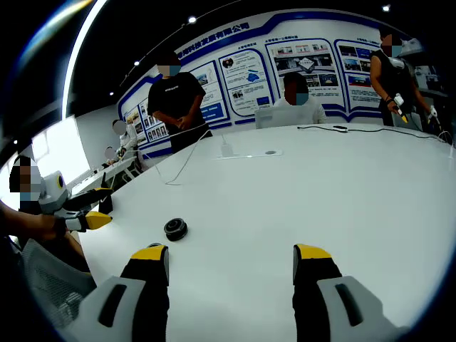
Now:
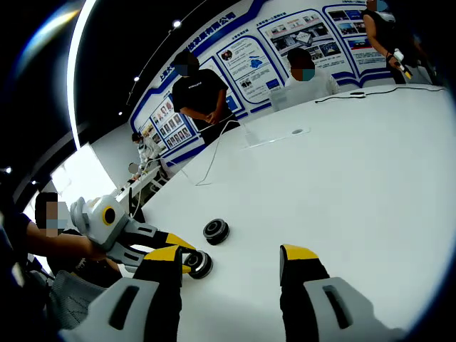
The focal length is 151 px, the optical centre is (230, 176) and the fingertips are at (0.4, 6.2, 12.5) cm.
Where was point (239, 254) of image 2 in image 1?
[197, 252]
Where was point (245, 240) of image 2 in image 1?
[203, 240]
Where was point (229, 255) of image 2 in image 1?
[186, 252]
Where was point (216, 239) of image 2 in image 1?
[175, 235]
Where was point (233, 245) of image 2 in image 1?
[191, 243]
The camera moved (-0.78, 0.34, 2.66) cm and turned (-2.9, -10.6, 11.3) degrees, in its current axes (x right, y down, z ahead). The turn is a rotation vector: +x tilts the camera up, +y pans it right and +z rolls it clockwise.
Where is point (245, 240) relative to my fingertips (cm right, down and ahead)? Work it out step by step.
Same point in image 1: (203, 240)
Lens distortion: small
Corrected for the turn = (203, 240) rotated by (2.9, 10.6, -11.3) degrees = (243, 232)
Shift in y = 232 - 240 = -8 px, too small to triangulate
Depth ≈ 20.4 cm
Right of the camera ≈ 2.1 cm
Down from the camera ≈ 9.3 cm
From the fingertips = (right, down, depth) - fingertips = (2.1, 9.3, 20.4) - (0.4, 6.2, 12.5) = (1.7, 3.1, 7.9) cm
Between the fingers? no
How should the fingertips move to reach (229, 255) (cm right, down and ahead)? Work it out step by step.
Same point in image 1: (186, 252)
Lens distortion: too large to triangulate
Depth ≈ 19.3 cm
Right of the camera ≈ -0.3 cm
Down from the camera ≈ 11.2 cm
From the fingertips = (right, down, depth) - fingertips = (-0.3, 11.2, 19.3) - (0.4, 6.2, 12.5) = (-0.7, 5.0, 6.8) cm
Between the fingers? no
